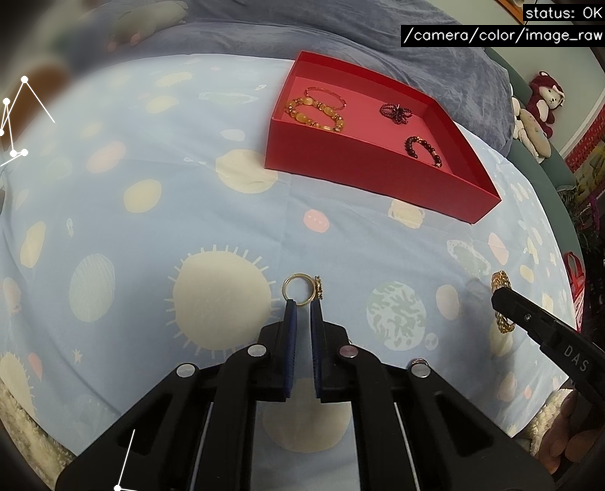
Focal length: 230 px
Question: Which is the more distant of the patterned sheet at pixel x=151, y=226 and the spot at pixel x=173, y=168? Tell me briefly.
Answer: It's the spot at pixel x=173, y=168.

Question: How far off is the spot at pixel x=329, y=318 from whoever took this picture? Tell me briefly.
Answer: Maybe 5.4 inches.

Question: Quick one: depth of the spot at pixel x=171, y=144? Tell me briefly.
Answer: 6.9 inches from the camera.

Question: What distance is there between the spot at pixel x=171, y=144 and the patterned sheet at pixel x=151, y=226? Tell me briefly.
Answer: Close to 3.6 inches.

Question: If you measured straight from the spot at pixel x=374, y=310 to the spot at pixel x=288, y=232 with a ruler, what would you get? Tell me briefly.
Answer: approx 3.1 inches

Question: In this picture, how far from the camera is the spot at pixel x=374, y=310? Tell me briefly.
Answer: 5.7 inches.

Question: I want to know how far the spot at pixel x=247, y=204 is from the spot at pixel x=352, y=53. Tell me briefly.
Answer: About 34.1 inches apart.

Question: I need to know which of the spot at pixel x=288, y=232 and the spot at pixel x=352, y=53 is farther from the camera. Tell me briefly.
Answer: The spot at pixel x=352, y=53.

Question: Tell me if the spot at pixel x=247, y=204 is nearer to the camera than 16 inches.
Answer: Yes.

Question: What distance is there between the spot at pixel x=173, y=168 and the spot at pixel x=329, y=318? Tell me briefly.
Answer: Around 6.5 inches, point to point.

